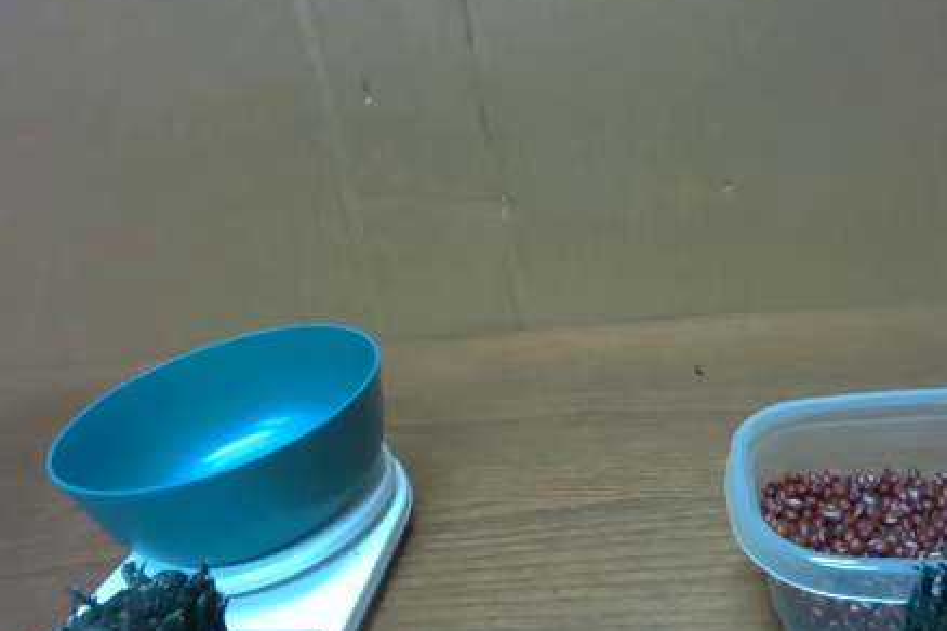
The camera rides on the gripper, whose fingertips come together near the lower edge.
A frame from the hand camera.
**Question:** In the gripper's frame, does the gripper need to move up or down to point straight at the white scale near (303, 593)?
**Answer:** down

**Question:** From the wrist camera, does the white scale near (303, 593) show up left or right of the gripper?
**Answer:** left

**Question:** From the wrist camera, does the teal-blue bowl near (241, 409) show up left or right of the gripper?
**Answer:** left

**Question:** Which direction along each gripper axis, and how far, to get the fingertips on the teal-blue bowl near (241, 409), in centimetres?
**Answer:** left 20.5 centimetres / down 14.2 centimetres / forward 31.1 centimetres

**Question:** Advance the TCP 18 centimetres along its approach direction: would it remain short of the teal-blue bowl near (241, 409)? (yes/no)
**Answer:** yes

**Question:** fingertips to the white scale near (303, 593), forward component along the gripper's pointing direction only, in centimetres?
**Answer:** 18.9 centimetres

